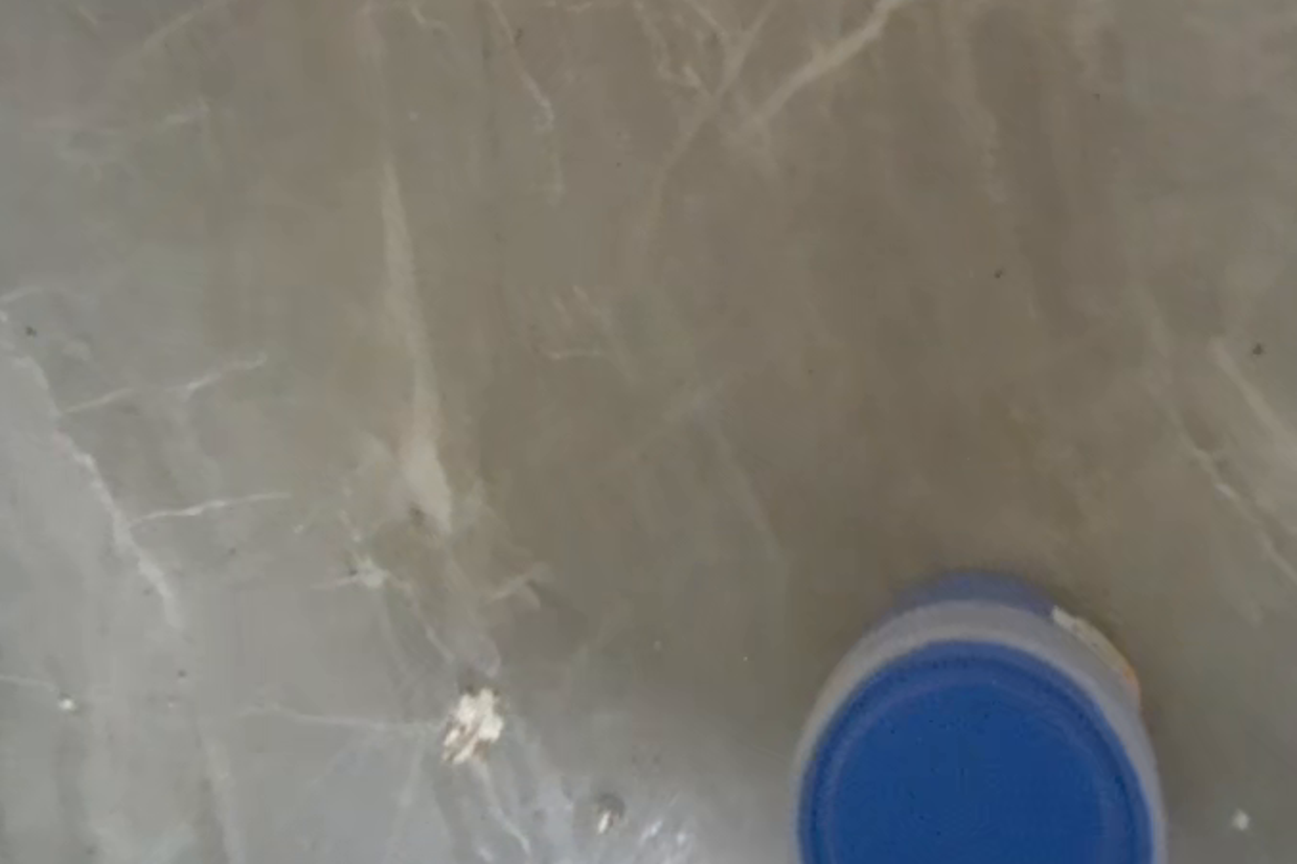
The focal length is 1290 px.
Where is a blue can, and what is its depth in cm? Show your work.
Pixel: (978, 797)
Endpoints: (796, 838), (1151, 767)
Size in pixels = √((1151 - 796)² + (838 - 767)²) = 362 px
Actual size ≈ 3.2 cm
Depth = focal length × actual size / size in pixels = 1290 × 3.2 / 362 = 11.4 cm
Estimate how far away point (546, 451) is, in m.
0.162
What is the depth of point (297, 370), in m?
0.171
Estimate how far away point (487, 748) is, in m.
0.162
